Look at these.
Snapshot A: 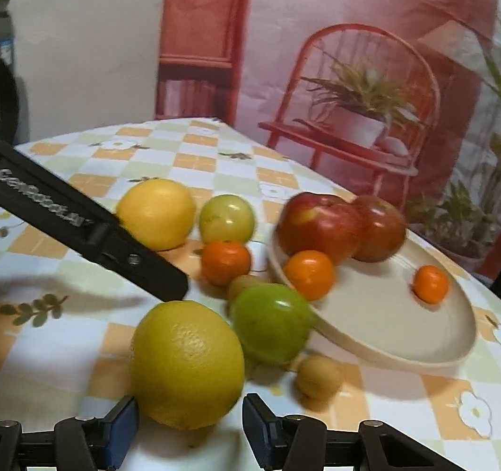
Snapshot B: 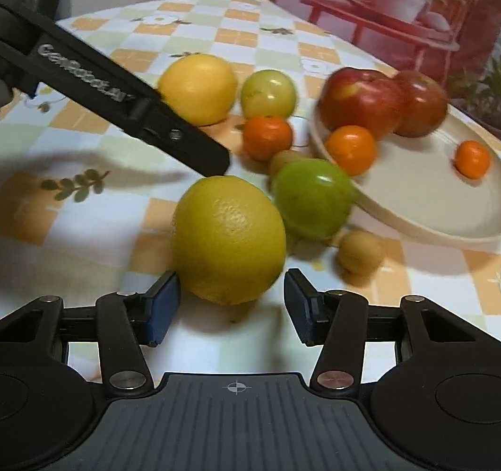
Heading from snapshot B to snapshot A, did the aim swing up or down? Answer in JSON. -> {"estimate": "up"}
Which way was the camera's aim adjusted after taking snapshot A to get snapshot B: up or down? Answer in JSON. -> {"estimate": "down"}
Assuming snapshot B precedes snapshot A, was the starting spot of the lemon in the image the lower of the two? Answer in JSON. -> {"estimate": "no"}
